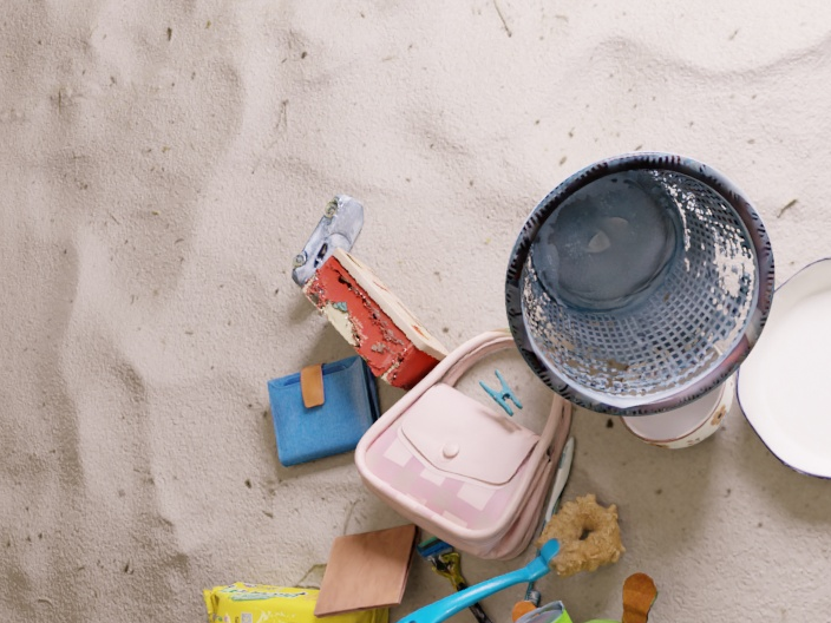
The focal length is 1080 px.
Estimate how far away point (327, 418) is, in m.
1.214
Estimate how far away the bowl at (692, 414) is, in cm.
103.4
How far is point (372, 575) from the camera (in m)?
1.141
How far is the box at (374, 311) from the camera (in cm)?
118.7
